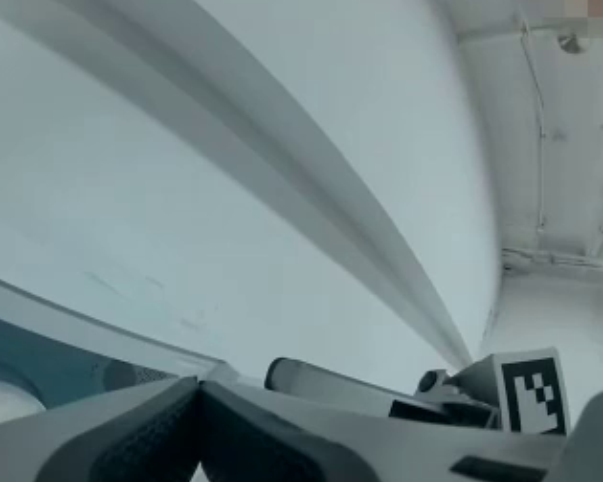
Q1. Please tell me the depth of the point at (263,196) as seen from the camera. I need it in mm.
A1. 704 mm, roughly.

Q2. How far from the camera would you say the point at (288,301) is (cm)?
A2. 82.5 cm or so.

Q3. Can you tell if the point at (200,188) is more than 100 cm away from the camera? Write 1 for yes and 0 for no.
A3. 0

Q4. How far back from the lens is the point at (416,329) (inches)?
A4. 69.8 in.

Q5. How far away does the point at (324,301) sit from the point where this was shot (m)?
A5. 0.964 m from the camera.

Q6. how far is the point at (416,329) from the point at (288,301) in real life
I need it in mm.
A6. They're about 1256 mm apart.

